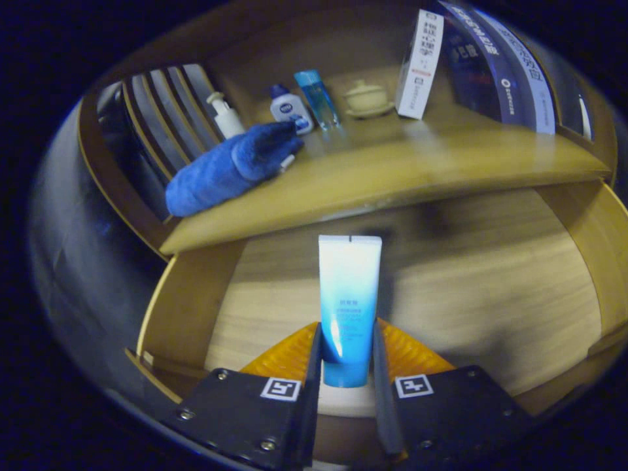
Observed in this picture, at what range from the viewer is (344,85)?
1.047 ft

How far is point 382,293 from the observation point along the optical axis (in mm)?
191

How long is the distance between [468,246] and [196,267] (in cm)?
33.1

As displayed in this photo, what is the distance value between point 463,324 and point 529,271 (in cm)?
9.7

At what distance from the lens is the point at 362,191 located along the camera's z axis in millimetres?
145

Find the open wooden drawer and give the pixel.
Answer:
[605,275]

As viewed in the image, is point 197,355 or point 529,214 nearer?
point 529,214

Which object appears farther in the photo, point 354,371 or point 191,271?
point 191,271

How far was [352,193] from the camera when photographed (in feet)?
0.482

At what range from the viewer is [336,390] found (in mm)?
140

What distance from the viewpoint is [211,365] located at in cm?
20.3

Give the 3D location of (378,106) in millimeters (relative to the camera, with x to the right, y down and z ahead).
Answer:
(90, -236, 268)

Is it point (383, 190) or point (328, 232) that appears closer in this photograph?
point (383, 190)

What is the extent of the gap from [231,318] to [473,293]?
0.924 feet

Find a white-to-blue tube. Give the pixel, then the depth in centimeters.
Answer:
(348, 294), 12.1 centimeters

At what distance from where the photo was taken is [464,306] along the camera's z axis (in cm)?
14.2

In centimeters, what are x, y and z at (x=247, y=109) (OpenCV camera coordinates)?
(-16.2, -32.0, 38.3)

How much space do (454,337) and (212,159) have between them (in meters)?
0.304

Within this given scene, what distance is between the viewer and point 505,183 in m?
0.100
